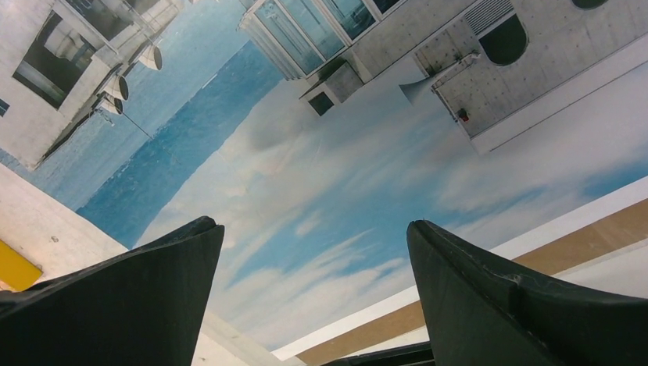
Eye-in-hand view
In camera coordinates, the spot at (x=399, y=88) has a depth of 6 inches.
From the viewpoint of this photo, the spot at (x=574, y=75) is 6 inches away.
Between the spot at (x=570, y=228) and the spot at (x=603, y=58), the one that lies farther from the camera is the spot at (x=570, y=228).
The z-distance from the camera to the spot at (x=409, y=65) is 6 inches.
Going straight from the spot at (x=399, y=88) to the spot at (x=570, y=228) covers 5 inches.
